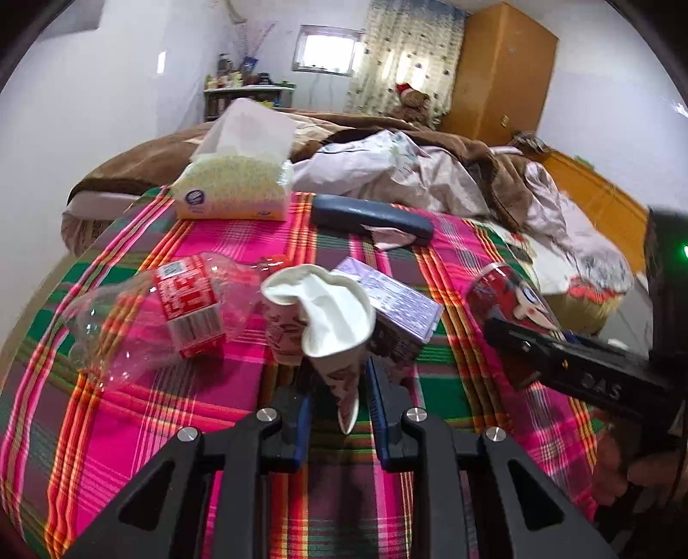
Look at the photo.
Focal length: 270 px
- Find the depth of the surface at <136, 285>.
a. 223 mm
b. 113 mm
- b.
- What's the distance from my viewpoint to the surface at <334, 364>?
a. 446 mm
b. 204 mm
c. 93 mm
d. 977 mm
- c.
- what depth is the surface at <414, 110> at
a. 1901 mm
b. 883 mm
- a.
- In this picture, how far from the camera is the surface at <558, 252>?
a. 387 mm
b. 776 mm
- b.
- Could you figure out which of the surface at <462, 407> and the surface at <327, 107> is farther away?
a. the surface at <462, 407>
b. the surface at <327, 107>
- b.
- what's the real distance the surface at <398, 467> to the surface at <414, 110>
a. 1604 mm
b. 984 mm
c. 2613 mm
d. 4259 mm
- c.
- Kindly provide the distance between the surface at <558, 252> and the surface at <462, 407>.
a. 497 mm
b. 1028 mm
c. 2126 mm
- b.
